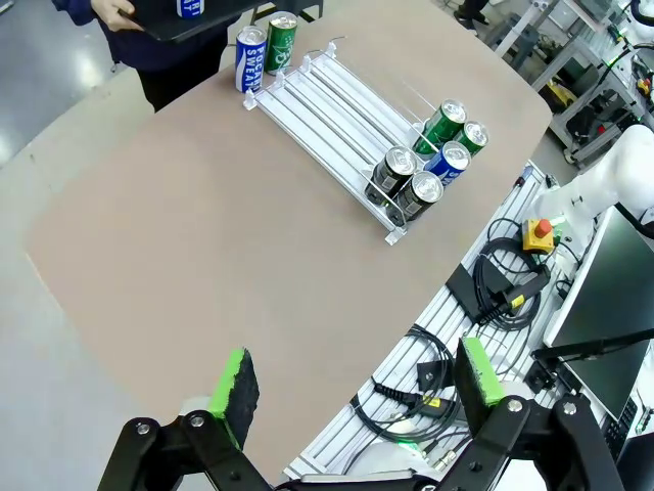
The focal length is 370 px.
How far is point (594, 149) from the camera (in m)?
1.868
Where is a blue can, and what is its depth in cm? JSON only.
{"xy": [451, 161], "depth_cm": 53.8}
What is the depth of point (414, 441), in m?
0.653
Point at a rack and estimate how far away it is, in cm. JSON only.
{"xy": [339, 120], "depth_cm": 67.8}
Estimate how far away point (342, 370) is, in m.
0.556
